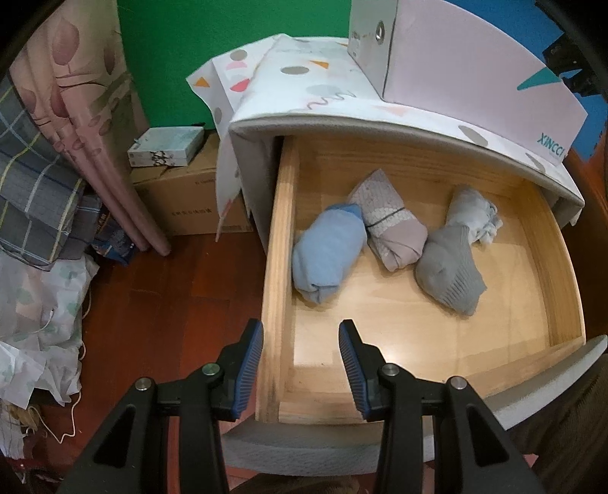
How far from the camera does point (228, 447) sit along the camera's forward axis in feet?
0.261

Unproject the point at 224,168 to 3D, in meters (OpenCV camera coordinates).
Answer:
(-0.072, -0.088, 0.200)

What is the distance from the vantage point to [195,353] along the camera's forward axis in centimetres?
49.1

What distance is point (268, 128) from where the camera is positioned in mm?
145

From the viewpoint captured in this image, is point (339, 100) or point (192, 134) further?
point (192, 134)

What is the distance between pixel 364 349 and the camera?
83 millimetres

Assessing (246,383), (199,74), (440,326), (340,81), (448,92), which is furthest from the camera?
(199,74)

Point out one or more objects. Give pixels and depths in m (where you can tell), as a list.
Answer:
- small carton [167, 146]: 0.431 m
- pink curtain [110, 152]
- wooden drawer [279, 266]: 0.161 m
- light blue roll [329, 258]: 0.188 m
- grey knit roll [452, 266]: 0.195 m
- cardboard box [182, 201]: 0.497 m

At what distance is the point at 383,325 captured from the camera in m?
0.209

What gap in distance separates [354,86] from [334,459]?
0.270 m

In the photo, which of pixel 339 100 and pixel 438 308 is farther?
pixel 438 308

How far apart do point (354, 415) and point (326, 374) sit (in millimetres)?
76

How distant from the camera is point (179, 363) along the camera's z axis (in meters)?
0.479

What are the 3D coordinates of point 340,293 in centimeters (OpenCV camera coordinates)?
(3.9, 3.2, 22.5)

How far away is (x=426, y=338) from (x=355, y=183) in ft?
0.670

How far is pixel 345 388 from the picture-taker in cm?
18.4

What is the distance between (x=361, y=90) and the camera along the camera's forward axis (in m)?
0.163

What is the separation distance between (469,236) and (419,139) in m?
0.138
